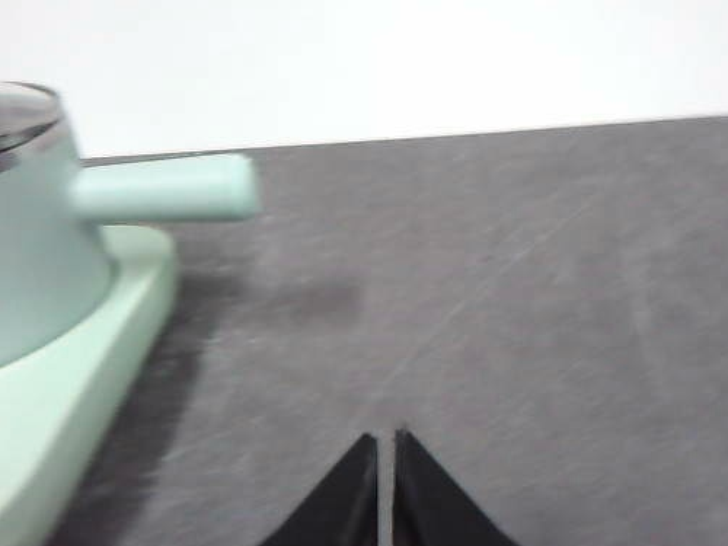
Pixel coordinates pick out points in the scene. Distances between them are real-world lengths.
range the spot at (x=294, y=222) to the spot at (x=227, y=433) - 25 cm.
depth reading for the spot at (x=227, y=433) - 32 cm.
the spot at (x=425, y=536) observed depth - 8 cm.
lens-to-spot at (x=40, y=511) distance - 24 cm.
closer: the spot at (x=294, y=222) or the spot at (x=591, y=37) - The spot at (x=294, y=222).
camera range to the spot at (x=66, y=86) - 71 cm.
